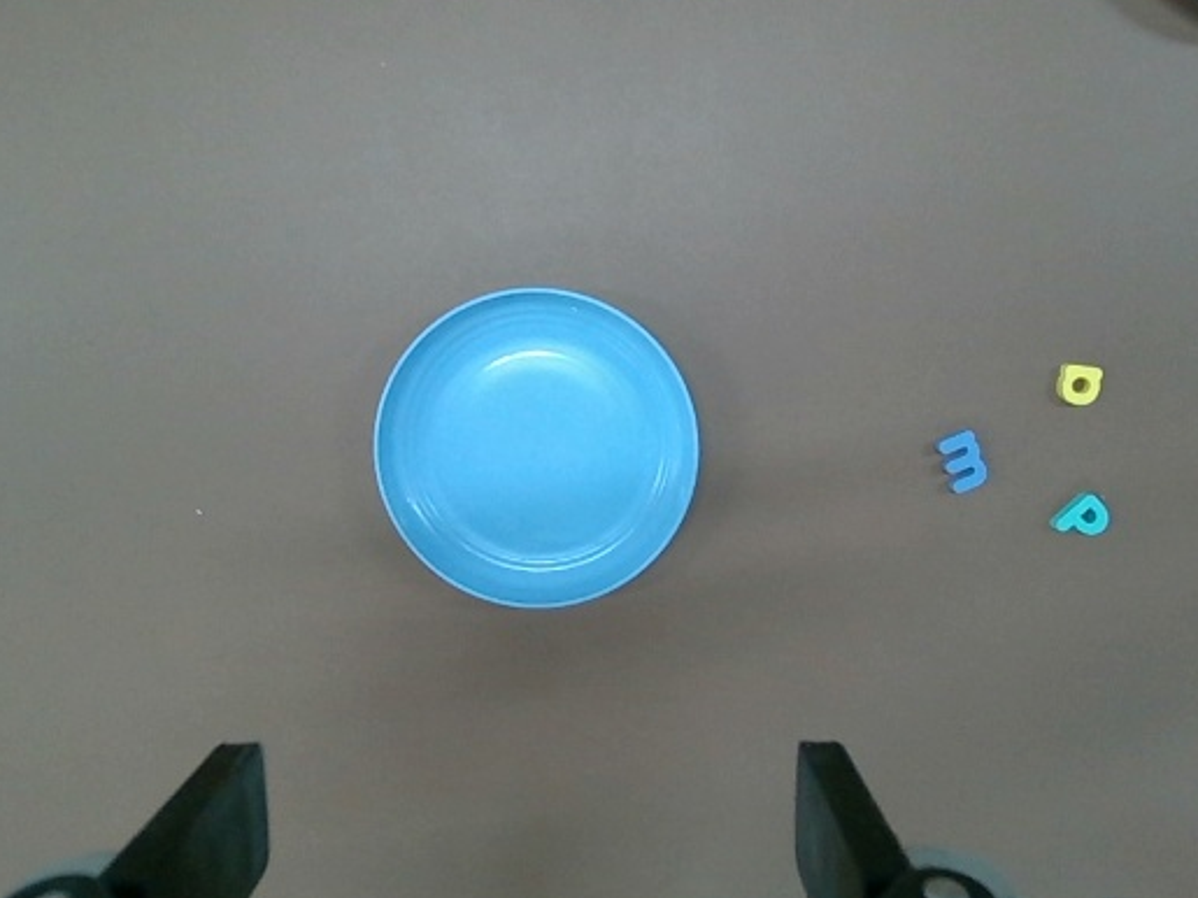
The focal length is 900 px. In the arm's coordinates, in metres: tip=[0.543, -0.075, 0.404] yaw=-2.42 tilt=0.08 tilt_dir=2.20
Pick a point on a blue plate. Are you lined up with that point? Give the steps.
Blue plate: pixel (533, 447)
Going straight down, the gripper lands at: (579, 415)
Error right in the image ~ -0.029 m
Error up in the image ~ -0.020 m
Image right, in the arm's axes = (cos(yaw), sin(yaw)) = (cos(-2.42), sin(-2.42)) = (-0.751, -0.661)
Image up, in the arm's axes = (-sin(yaw), cos(yaw)) = (0.661, -0.751)
Move = error right * image right + error up * image up = -0.029 * (-0.751, -0.661) + (-0.020) * (0.661, -0.751) = (0.009, 0.034) m
New position = tip + move = (0.543, -0.075) + (0.009, 0.034) = (0.552, -0.041) m
Distance to move = sqrt(0.009**2 + 0.034**2) = 0.035 m
Lined up (within 0.02 m)? 0.035 >= 0.02, so no
